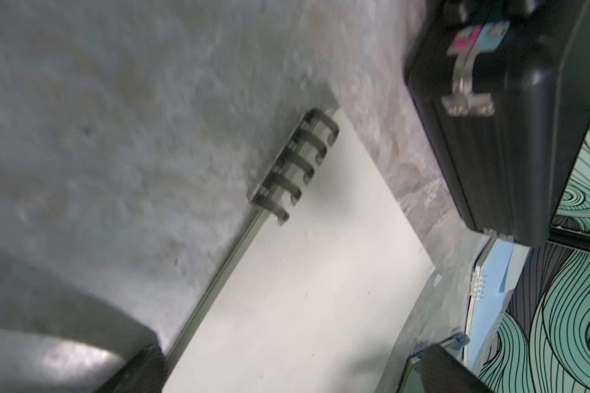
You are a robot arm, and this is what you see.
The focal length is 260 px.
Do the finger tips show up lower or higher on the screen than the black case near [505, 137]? In the shot, the finger tips appear lower than the black case near [505, 137].
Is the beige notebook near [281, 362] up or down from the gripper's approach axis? Move down.
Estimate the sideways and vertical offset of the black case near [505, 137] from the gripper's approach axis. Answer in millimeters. The gripper should go 114 mm to the right and 55 mm up.
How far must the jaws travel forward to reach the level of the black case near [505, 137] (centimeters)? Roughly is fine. 8 cm from the fingertips.
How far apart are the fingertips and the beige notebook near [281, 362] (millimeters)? 50 mm away.
